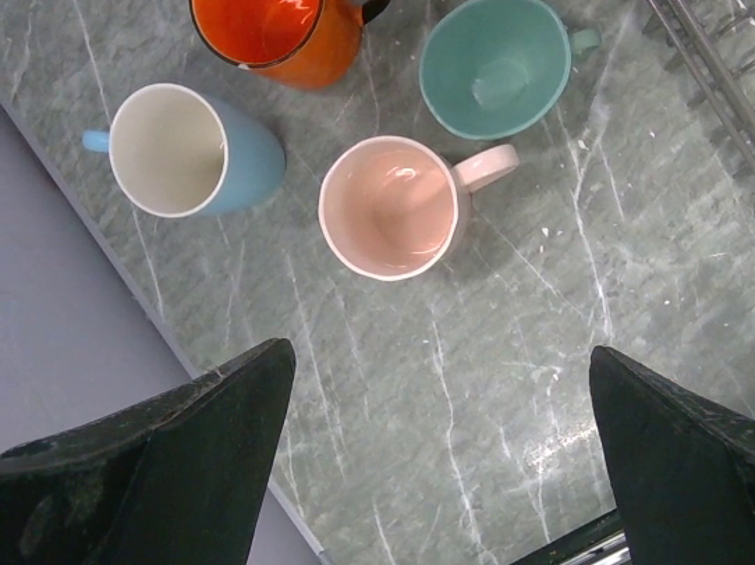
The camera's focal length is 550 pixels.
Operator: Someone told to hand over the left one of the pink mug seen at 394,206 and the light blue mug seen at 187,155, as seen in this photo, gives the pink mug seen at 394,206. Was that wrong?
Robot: yes
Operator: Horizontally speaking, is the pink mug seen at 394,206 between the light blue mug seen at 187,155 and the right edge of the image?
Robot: yes
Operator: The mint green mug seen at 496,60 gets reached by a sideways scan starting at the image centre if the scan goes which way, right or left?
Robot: right
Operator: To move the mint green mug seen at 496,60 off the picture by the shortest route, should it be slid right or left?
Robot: right
